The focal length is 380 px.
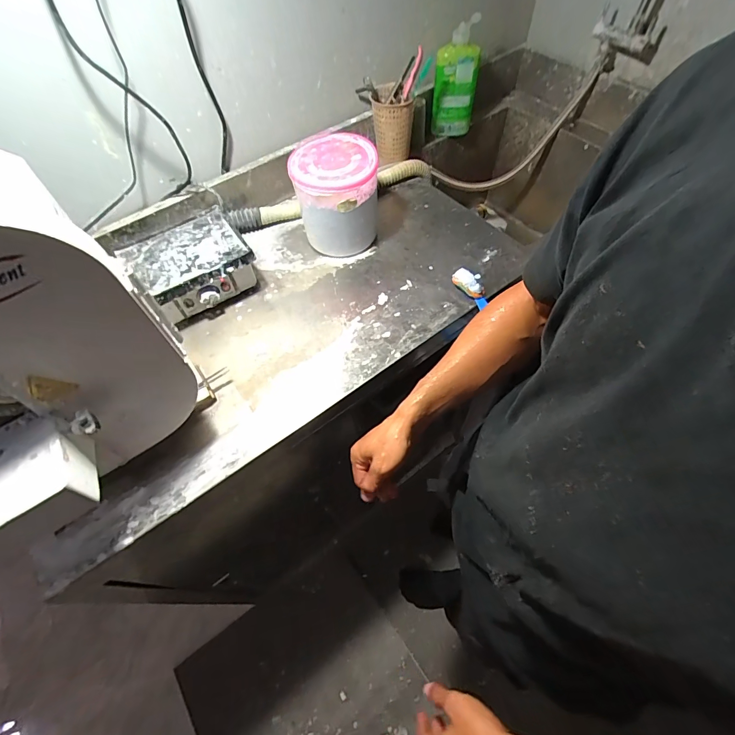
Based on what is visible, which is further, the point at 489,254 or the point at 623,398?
the point at 489,254

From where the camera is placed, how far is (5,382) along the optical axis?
36.2 cm

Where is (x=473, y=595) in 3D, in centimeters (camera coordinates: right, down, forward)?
(14.1, 30.4, 50.4)

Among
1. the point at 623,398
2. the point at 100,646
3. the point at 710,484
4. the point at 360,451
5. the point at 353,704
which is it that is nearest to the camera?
the point at 710,484

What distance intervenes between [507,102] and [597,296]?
3.324 feet

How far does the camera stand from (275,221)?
816 mm

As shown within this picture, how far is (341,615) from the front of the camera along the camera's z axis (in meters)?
1.20

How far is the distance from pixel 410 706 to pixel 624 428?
4.046ft

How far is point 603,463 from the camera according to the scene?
9.78 inches

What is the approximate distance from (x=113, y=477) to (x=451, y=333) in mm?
573

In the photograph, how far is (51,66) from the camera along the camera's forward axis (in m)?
0.54

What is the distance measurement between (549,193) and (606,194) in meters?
0.85

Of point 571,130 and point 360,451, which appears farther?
point 571,130

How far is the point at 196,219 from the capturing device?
70.2 centimetres

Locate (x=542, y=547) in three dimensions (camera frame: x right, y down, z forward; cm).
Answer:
(14.1, 14.6, 30.7)

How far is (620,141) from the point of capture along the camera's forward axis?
0.882 ft

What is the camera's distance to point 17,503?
354 millimetres

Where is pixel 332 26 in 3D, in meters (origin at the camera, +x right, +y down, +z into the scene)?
(-0.068, -0.656, 0.730)

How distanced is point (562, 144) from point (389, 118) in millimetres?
491

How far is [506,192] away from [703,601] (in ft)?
3.83

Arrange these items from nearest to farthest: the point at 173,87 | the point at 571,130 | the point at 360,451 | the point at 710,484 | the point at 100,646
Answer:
the point at 710,484 < the point at 360,451 < the point at 173,87 < the point at 571,130 < the point at 100,646

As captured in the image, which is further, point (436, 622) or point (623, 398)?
point (436, 622)

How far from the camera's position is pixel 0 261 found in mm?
302
